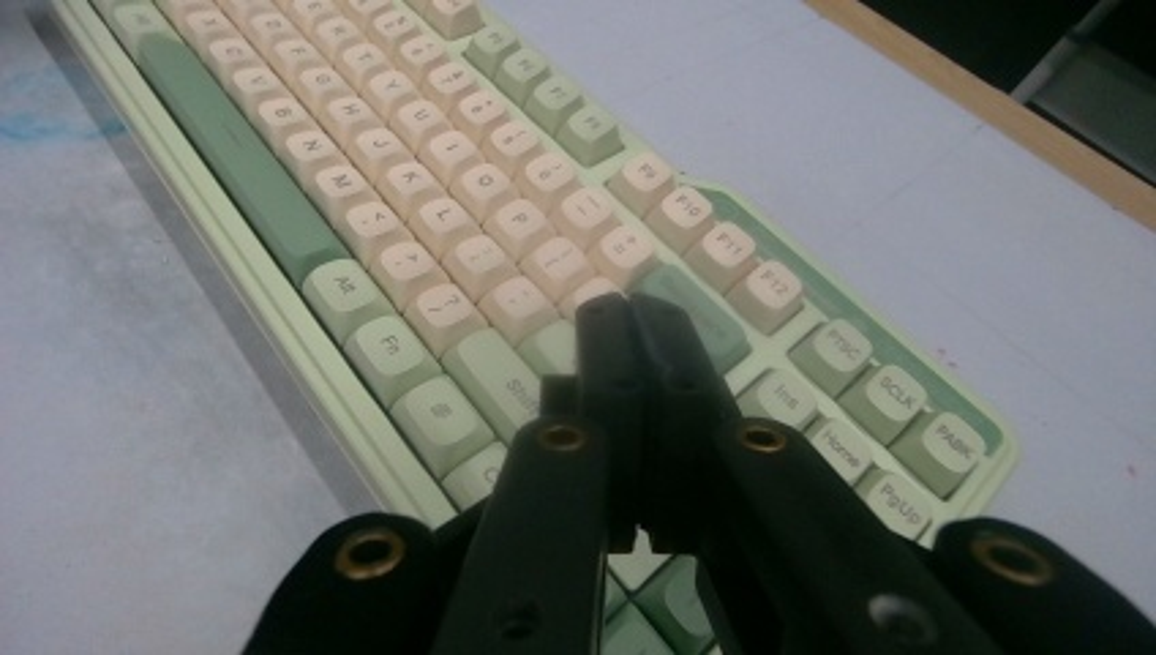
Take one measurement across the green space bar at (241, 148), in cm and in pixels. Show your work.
Real span ≈ 1.8 cm
Edges: (213, 170), (259, 136)
Span in the image = √((259 − 213)² + (170 − 136)²) = 57 px
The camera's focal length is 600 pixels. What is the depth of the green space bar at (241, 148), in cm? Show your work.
Depth = focal length × real span ÷ span in the image = 600 × 1.8 ÷ 57 = 18.9 cm
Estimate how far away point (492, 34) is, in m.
0.23
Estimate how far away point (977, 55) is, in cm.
138.5
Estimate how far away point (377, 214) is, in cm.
17.9
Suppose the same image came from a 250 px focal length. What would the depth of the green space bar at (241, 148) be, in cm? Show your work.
Depth = focal length × real span ÷ span in the image = 250 × 1.8 ÷ 57 = 7.9 cm
